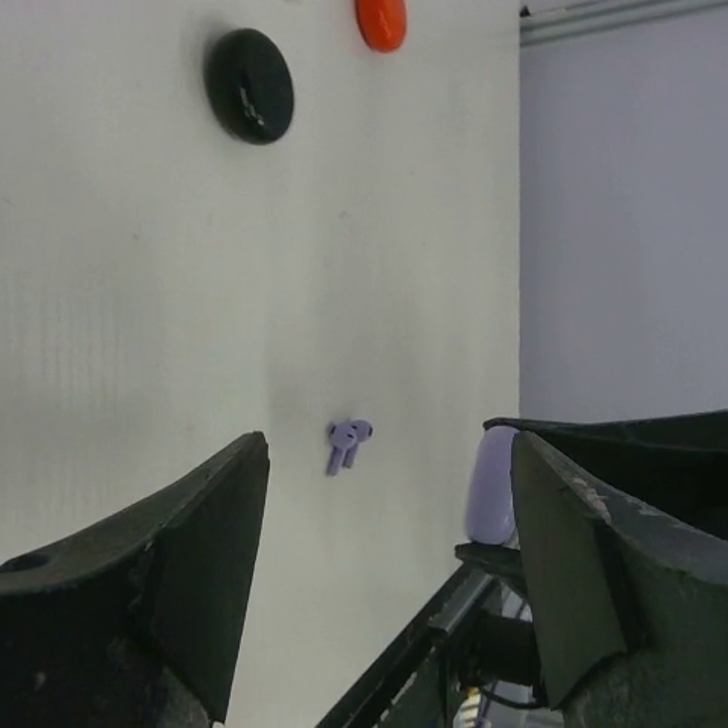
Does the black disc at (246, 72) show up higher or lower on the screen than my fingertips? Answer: Higher
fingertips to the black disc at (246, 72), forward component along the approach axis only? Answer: 17.8 cm
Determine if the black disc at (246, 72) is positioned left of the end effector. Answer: Yes
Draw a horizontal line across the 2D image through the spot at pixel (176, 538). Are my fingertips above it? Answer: Yes
